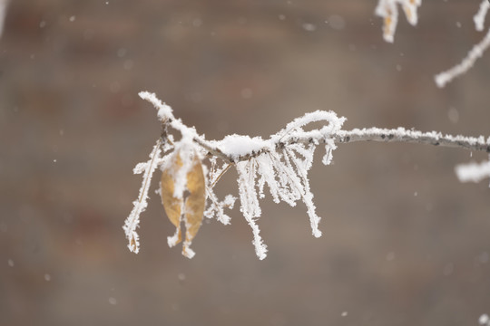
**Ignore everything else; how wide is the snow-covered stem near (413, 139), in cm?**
0.4 cm.

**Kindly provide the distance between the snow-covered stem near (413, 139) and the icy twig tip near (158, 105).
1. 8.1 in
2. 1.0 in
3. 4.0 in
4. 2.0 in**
3

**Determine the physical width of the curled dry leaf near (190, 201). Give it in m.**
0.015 m.

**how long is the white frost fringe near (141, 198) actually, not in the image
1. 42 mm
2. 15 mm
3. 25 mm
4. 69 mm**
1

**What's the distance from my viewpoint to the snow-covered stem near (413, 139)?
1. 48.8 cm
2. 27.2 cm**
2

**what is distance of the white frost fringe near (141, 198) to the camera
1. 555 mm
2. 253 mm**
2

